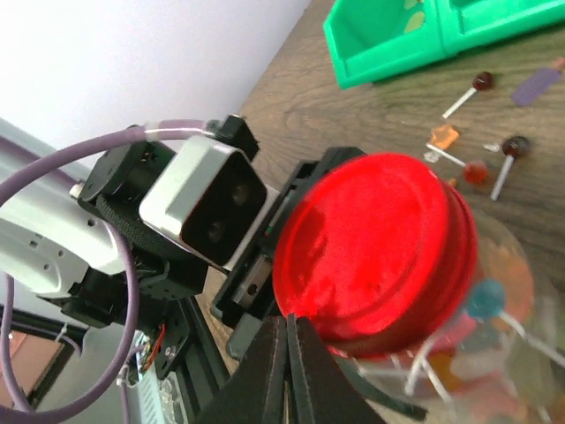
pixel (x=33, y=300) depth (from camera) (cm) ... 68.2
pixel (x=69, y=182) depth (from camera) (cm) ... 23.3
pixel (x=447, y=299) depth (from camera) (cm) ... 8.5
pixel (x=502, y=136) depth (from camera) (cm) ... 23.1
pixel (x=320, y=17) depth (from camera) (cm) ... 60.5
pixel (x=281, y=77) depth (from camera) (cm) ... 60.6
